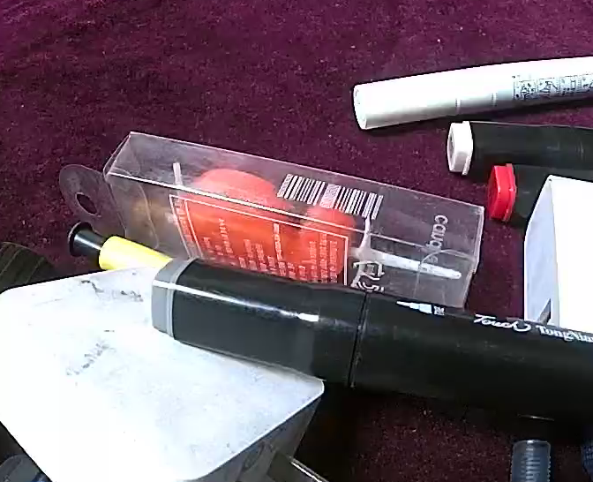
1. distance camera the point at (590, 374)
[centimeters]
7.7
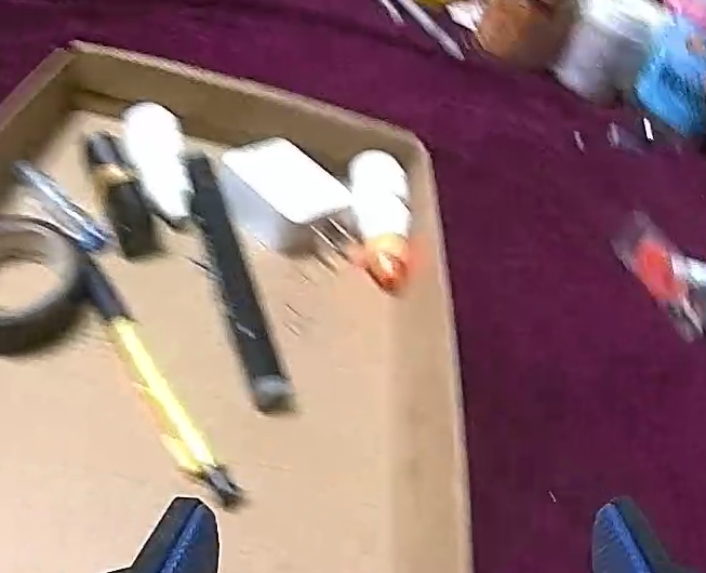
2. distance camera the point at (643, 35)
[centimeters]
56.8
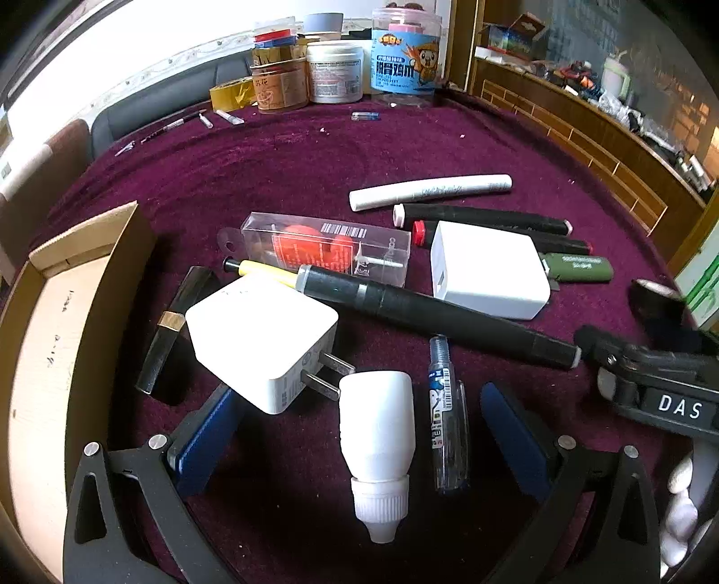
3. distance camera the point at (241, 480)
[centimeters]
8.7
